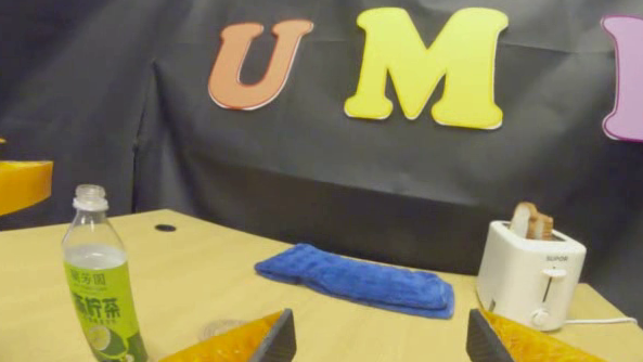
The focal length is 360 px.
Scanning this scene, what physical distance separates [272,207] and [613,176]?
0.72 metres

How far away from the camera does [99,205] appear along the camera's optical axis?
0.24m

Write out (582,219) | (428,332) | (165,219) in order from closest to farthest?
(428,332) < (582,219) < (165,219)

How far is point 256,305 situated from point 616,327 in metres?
0.55

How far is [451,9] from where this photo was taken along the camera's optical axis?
0.64m

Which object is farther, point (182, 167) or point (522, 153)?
point (182, 167)

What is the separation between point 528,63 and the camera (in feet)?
1.82

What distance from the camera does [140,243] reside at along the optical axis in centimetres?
67.5

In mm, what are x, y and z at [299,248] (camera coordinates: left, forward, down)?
(46, 693, 154)

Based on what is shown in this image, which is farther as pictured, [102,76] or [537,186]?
[102,76]

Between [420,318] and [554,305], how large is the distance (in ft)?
0.65

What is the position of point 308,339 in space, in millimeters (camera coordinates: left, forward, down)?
(25, 401, 225)

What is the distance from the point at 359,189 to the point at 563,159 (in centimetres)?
40.5

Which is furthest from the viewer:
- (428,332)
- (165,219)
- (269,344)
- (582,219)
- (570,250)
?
(165,219)

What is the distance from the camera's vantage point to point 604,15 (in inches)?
18.40

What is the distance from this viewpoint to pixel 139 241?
0.69 m

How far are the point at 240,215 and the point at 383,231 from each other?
36.9 cm

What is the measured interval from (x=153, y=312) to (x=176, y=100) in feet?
2.42

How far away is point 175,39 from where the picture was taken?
3.321ft

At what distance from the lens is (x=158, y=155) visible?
0.99 m

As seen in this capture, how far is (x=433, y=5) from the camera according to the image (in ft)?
2.17

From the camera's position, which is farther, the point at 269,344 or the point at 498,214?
the point at 498,214

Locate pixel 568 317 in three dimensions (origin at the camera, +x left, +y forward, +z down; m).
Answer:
(-0.372, 0.411, 0.255)
